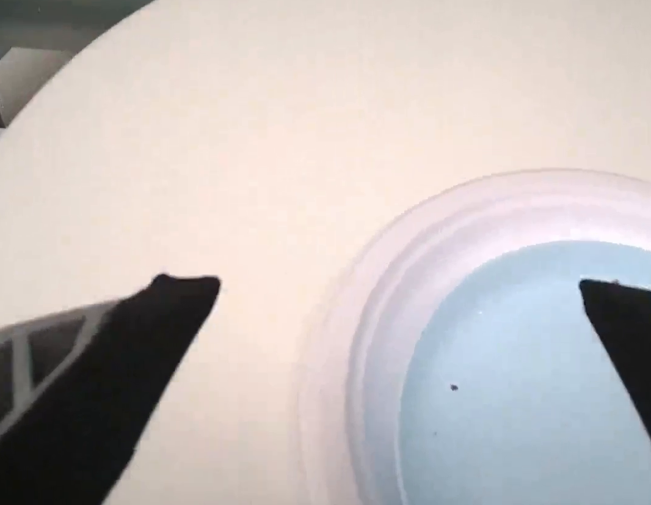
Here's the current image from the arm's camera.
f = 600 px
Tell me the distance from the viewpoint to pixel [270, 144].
13.4 inches
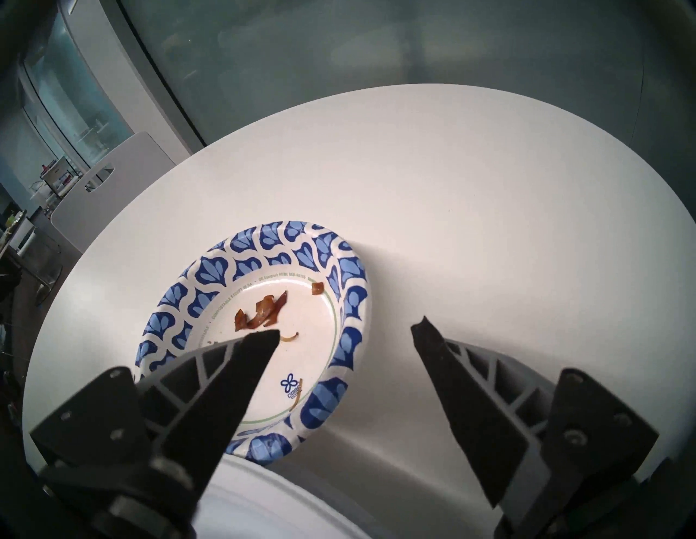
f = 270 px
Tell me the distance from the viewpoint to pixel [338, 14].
18.4 inches
